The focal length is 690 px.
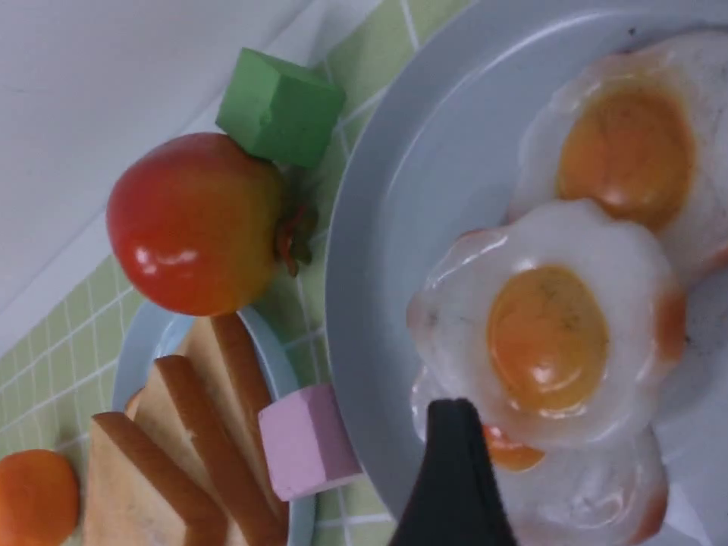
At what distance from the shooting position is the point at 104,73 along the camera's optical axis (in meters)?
0.318

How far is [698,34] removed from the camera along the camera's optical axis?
0.175m

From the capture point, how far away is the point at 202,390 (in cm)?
32.5

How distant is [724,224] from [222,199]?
0.168m

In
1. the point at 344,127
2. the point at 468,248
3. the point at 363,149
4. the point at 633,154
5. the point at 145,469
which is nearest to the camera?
the point at 633,154

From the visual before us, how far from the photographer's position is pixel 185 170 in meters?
0.260

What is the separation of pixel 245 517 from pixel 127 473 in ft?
0.243

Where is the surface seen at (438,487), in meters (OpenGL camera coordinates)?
(0.010, -0.028, -0.090)

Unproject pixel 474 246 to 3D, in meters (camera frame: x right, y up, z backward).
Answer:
(0.034, 0.008, -0.214)

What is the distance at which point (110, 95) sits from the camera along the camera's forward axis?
33.6 cm

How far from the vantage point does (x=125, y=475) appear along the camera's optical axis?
12.63 inches

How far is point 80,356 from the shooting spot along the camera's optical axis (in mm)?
502

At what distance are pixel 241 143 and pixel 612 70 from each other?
144mm

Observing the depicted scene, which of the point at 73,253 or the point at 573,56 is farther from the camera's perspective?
the point at 73,253

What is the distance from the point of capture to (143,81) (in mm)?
331

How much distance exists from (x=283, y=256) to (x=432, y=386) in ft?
0.286

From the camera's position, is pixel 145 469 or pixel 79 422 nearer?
pixel 145 469

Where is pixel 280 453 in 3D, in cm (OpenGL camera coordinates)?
(-3.2, -6.9, -25.9)

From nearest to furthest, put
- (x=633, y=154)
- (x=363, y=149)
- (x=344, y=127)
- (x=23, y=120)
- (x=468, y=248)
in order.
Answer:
(x=633, y=154) < (x=468, y=248) < (x=363, y=149) < (x=344, y=127) < (x=23, y=120)

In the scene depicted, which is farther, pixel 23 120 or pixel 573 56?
pixel 23 120

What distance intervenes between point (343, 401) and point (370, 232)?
0.064m

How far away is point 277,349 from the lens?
30.0cm

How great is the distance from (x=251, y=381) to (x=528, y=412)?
15.4cm
